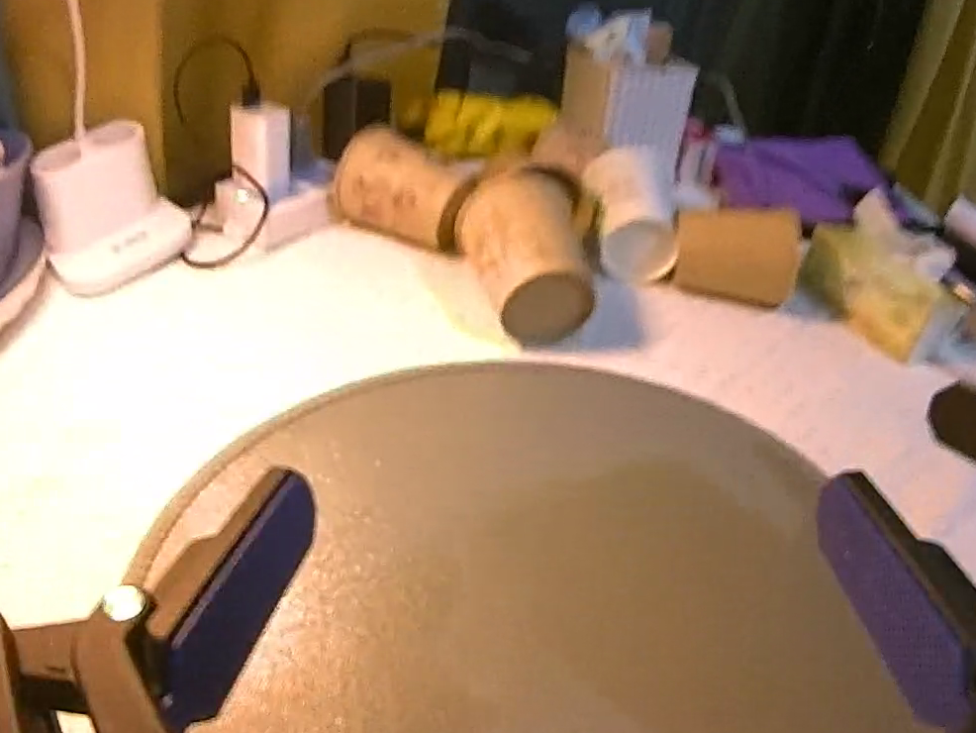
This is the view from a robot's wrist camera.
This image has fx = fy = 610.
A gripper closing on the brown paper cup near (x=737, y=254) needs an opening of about 78mm.
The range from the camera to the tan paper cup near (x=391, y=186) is 379mm.
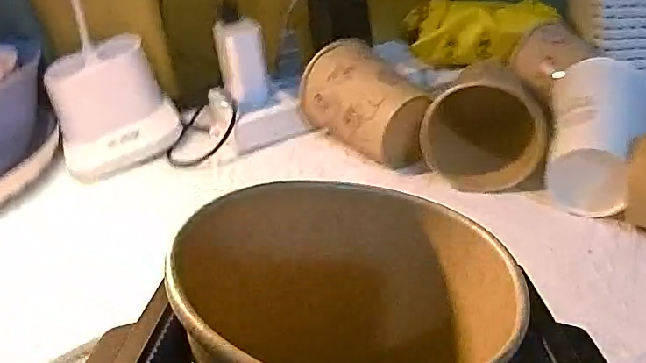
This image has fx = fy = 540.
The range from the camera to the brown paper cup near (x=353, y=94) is 356mm.
